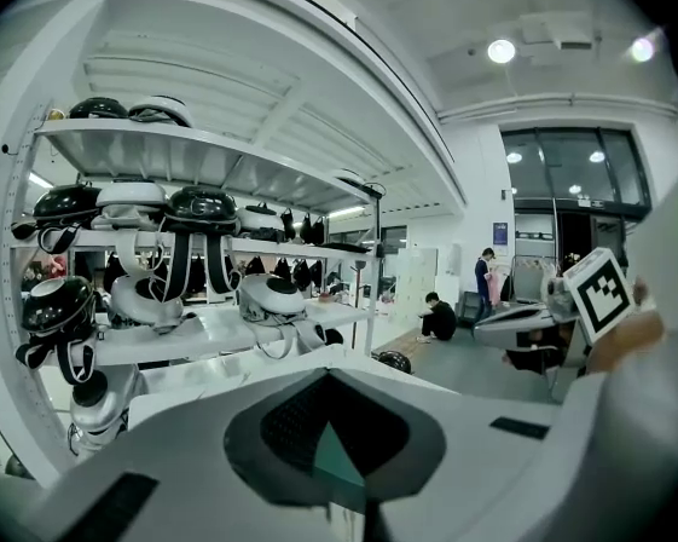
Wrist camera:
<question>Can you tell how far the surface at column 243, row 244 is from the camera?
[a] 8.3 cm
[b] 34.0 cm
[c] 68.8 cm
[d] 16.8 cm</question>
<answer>c</answer>
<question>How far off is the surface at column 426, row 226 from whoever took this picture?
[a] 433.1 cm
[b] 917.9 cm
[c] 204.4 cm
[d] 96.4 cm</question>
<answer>a</answer>
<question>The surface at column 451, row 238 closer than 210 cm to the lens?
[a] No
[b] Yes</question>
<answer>a</answer>
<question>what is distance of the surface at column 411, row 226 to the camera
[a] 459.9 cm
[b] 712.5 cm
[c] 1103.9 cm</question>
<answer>a</answer>
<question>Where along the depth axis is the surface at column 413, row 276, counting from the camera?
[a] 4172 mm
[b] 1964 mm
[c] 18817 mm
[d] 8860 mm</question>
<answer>a</answer>
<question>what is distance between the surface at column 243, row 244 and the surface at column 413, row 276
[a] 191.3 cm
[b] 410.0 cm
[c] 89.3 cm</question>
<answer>b</answer>
